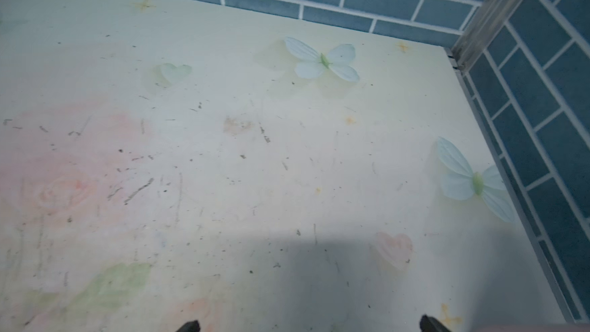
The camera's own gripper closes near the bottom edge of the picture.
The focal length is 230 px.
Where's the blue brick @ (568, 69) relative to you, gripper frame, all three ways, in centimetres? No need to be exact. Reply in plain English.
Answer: To touch the blue brick @ (568, 69), the robot must shift its gripper 34 cm right, 10 cm up and 27 cm forward.
